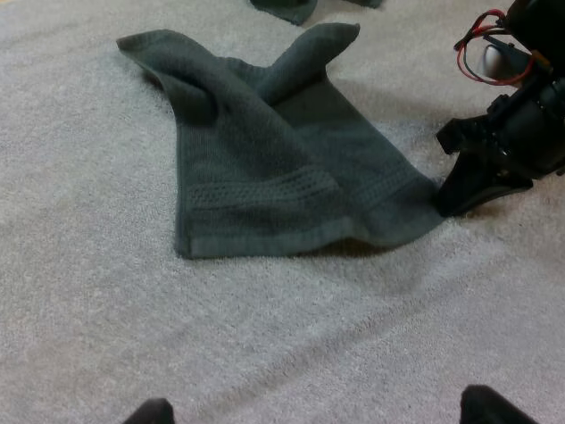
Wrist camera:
I want to know how far the spot at pixel (153,28) is from the camera. Answer: 53.0 centimeters
Looking from the camera, how much further away is the spot at pixel (444,245) than the spot at pixel (541,70)? Answer: 6.3 centimeters
Depth order question: does the spot at pixel (498,154) come after the spot at pixel (450,228) going away from the camera? Answer: no
How much further from the lens than the spot at pixel (517,144) is the spot at pixel (116,155)? Answer: 6.2 centimeters
